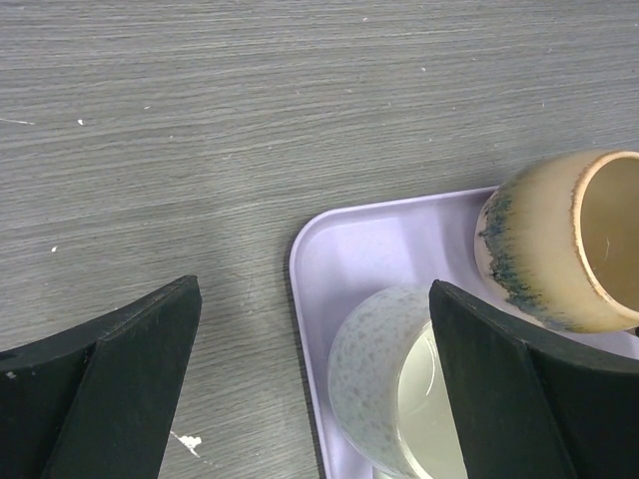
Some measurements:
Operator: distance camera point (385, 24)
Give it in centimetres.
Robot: 27.6
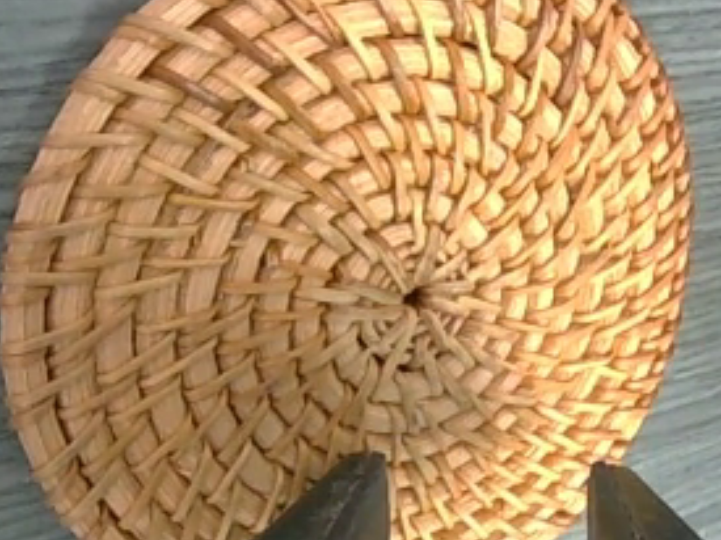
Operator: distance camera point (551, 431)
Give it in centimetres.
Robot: 16.4
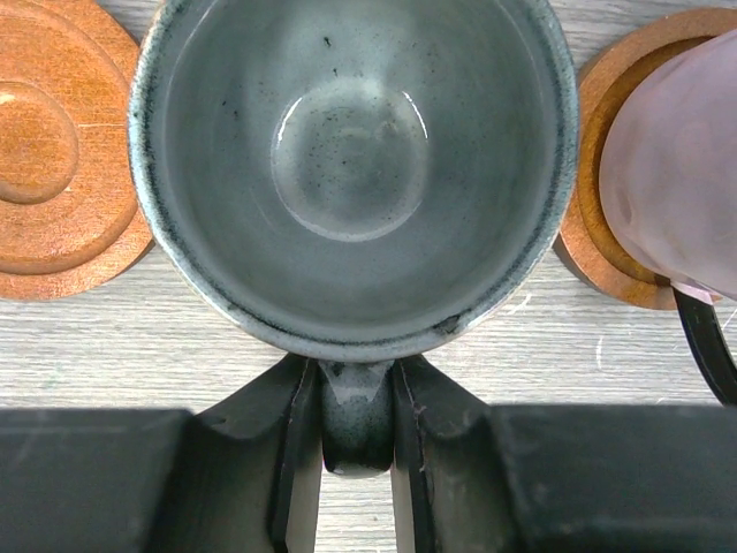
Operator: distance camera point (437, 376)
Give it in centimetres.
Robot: 9.8
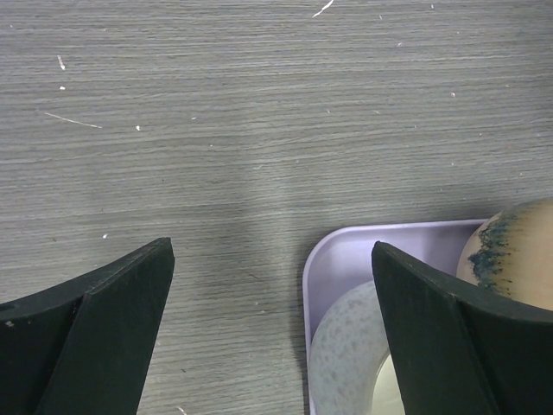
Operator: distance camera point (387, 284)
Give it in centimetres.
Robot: 12.8
